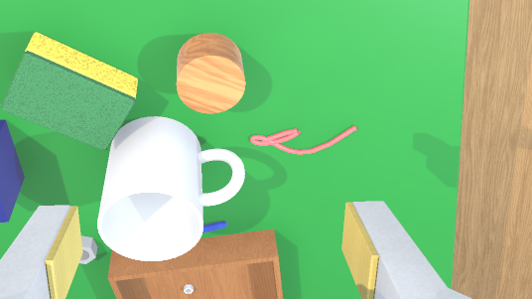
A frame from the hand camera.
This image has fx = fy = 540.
lateral move to align with the plug at (214, 226): right: 3 mm
the cylinder at (209, 74) distance (gripper tips): 266 mm
the sponge at (70, 92) lateral offset from the jaws: left: 102 mm
the mug at (163, 170) offset left or right of the gripper: left: 36 mm
the surface at (26, 98) left or right of hand: left
lateral correction for the surface at (238, 51): right: 22 mm
